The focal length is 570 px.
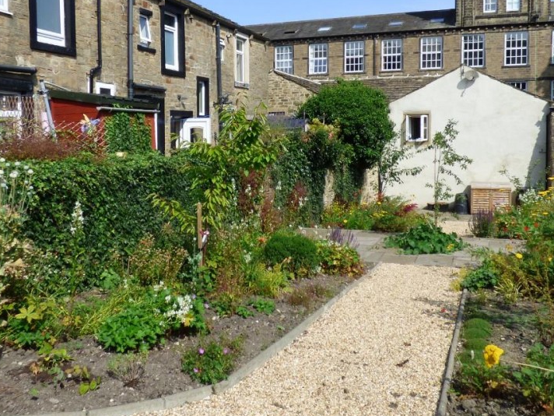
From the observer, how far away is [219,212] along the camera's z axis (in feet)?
24.4

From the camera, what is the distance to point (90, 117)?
12229mm

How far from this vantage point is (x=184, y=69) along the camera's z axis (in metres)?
17.9

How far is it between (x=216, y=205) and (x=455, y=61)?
37.3 metres

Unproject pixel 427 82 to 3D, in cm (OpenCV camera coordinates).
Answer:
(647, -542, 2442)

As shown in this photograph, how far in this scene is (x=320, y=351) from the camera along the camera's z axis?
625cm

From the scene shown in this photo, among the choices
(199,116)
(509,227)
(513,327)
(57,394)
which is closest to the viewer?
(57,394)

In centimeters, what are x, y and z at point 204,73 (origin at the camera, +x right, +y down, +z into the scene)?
(-248, -458, 1920)

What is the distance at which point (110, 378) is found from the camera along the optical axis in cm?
508

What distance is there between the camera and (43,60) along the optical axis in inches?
473

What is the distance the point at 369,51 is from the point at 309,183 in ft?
101

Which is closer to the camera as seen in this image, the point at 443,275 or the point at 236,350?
the point at 236,350

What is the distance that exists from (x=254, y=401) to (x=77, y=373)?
153 centimetres

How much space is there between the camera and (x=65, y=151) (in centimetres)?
782

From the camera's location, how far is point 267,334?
6452 millimetres

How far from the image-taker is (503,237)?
13.8 m

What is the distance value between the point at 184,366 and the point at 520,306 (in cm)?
469

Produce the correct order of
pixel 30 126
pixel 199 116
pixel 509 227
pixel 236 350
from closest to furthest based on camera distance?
pixel 236 350
pixel 30 126
pixel 509 227
pixel 199 116

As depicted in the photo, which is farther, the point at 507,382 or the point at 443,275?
the point at 443,275

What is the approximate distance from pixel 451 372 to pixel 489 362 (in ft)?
5.62

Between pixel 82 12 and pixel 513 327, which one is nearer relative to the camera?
pixel 513 327

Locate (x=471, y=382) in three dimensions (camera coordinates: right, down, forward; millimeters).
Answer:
(1674, 1497, 5104)

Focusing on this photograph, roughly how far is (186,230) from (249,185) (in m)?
2.85
